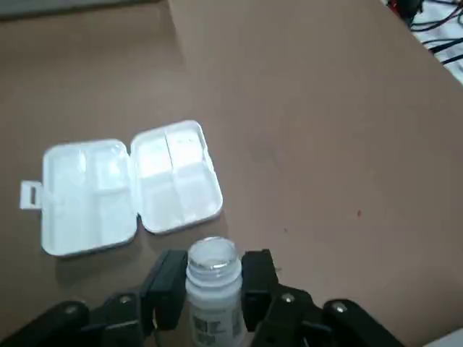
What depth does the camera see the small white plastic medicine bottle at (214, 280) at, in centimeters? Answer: I'd estimate 12.1 cm.
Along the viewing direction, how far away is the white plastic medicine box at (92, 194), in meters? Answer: Roughly 0.258 m.
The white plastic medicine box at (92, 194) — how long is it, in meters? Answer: 0.160 m end to end.
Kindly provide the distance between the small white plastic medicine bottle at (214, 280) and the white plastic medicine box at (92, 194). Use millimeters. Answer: About 186 mm.
